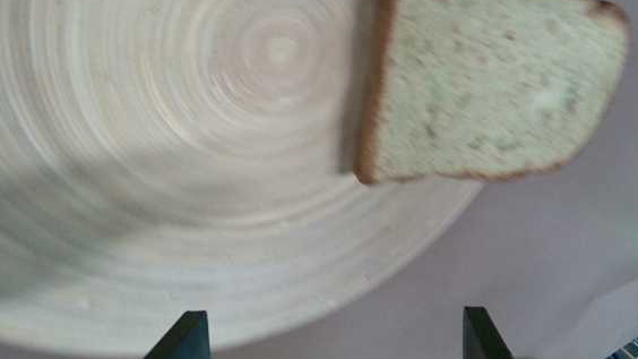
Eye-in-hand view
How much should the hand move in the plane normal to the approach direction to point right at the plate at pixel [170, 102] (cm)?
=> 7.6 cm left and 8.1 cm up.
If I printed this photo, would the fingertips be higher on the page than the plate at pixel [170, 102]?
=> No.
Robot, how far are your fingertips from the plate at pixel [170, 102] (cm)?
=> 11.7 cm.
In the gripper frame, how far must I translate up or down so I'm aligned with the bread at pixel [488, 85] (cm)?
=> 9.1 cm up.
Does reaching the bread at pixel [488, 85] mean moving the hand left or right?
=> Right.
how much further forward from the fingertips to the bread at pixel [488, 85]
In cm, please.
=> 7.4 cm.
